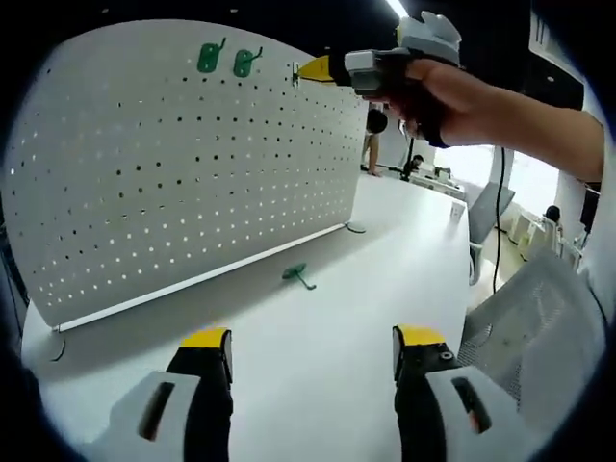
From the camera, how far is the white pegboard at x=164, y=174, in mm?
approx. 186 mm
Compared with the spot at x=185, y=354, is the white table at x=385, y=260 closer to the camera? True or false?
false
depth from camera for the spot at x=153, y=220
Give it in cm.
approx. 19.5 cm
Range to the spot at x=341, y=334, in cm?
approx. 22.8 cm
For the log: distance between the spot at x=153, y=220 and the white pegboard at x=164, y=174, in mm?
approx. 58 mm
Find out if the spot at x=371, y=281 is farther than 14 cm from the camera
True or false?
true
